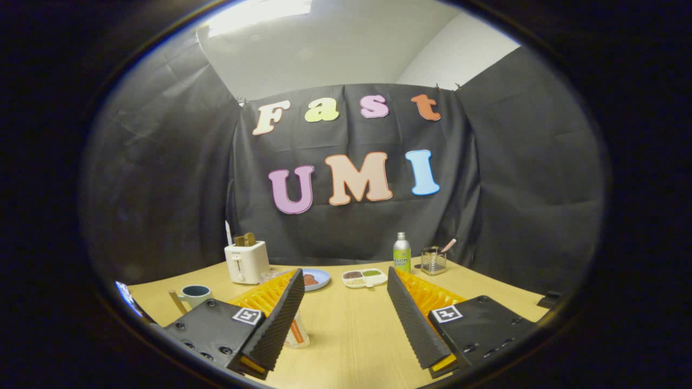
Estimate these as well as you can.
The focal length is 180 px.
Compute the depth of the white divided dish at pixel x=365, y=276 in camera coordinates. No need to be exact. About 59 centimeters
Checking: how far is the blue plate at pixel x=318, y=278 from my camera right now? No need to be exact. About 60 centimeters
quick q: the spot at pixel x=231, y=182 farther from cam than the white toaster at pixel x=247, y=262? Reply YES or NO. YES
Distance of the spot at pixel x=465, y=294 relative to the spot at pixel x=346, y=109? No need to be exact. About 127 centimeters
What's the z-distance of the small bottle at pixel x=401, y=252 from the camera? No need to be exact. About 54 centimeters
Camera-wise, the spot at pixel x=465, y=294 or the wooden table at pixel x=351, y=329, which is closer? The wooden table at pixel x=351, y=329
